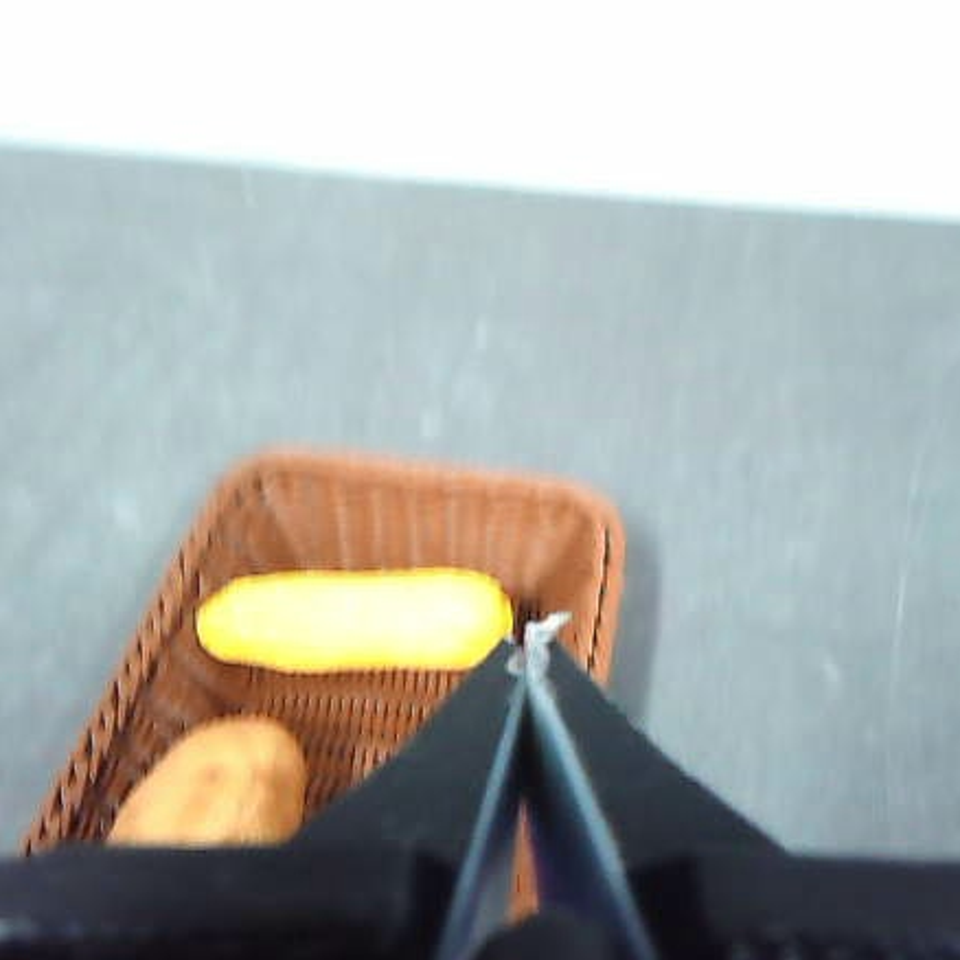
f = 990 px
[INFO] the yellow corn cob length (centimetres): 13.3
[INFO] grip width for the yellow corn cob (centimetres): 4.2
[INFO] farther item, the tan potato vs the yellow corn cob: yellow corn cob
[INFO] Euclidean distance the yellow corn cob at (351, 619) to the tan potato at (211, 783) (centimetres): 9.0
